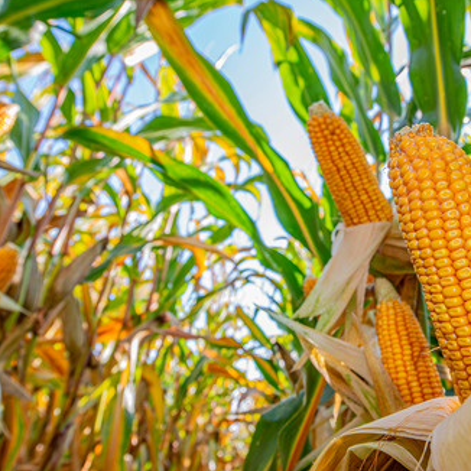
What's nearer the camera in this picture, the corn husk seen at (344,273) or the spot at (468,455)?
the spot at (468,455)
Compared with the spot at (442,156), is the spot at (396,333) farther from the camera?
yes
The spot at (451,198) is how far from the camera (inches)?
11 inches
